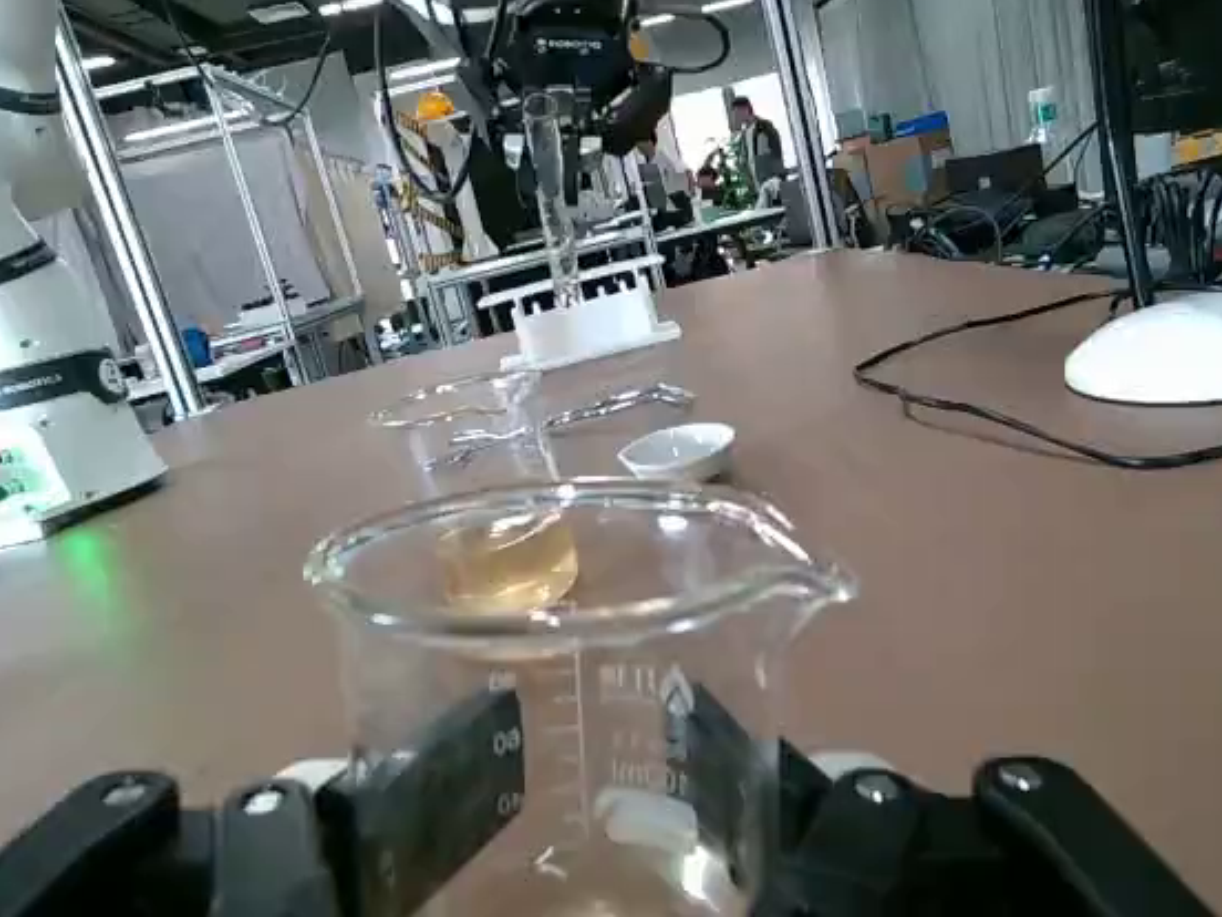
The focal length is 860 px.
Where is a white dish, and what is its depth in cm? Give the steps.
Position in the image: (680, 452)
Edges: (620, 451), (729, 451)
Size in pixels = 729 - 620 = 109 px
Actual size ≈ 6.5 cm
Distance from the camera = focal length · actual size / size in pixels = 860 · 6.5 / 109 = 51.3 cm
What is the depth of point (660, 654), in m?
0.123
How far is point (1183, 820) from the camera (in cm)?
19.5
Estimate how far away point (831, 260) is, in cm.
137.1
